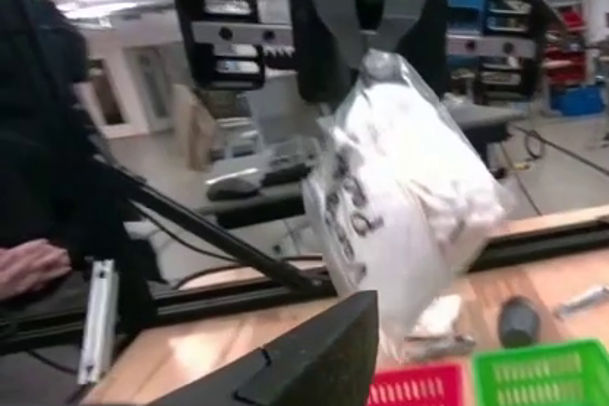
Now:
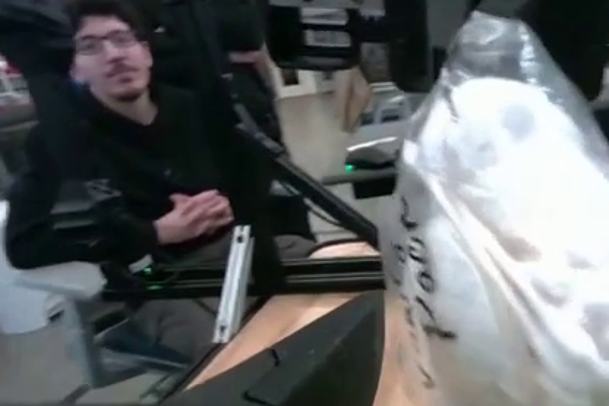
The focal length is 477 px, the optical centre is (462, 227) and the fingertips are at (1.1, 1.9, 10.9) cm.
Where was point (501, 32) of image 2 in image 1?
[388, 60]
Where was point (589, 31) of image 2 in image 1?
[430, 64]
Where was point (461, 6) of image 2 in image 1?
[358, 44]
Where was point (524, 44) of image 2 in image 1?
[403, 67]
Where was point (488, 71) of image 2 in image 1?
[385, 80]
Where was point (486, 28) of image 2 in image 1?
[379, 58]
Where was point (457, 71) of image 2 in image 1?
[367, 80]
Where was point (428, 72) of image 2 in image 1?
[334, 86]
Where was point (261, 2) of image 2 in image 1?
[188, 39]
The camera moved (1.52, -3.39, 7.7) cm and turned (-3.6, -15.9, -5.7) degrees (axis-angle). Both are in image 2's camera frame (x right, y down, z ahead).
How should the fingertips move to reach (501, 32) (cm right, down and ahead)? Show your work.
Match in image 1: (388, 60)
Lens distortion: too large to triangulate
Estimated depth ≈ 9.8 cm
Right of the camera = (x - centre x) × depth / focal length = (501 - 462) × 9.8 / 477 = 0.8 cm
Down from the camera = (y - centre y) × depth / focal length = (32 - 227) × 9.8 / 477 = -4.0 cm
From the fingertips = (right, down, depth) - fingertips = (0.8, -4.0, 9.8) - (1.1, 1.9, 10.9) = (-0.3, -5.9, -1.1) cm
Would the fingertips close on that exact spot? no
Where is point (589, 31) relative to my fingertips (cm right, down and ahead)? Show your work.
Match in image 1: (430, 64)
Lens distortion: small, but the point shifts too little to triangulate reliably
Estimated depth ≈ 14.9 cm
Right of the camera = (x - centre x) × depth / focal length = (589 - 462) × 14.9 / 477 = 4.0 cm
Down from the camera = (y - centre y) × depth / focal length = (31 - 227) × 14.9 / 477 = -6.1 cm
From the fingertips = (right, down, depth) - fingertips = (4.0, -6.1, 14.9) - (1.1, 1.9, 10.9) = (2.9, -8.0, 4.0) cm
Would the fingertips close on that exact spot? no
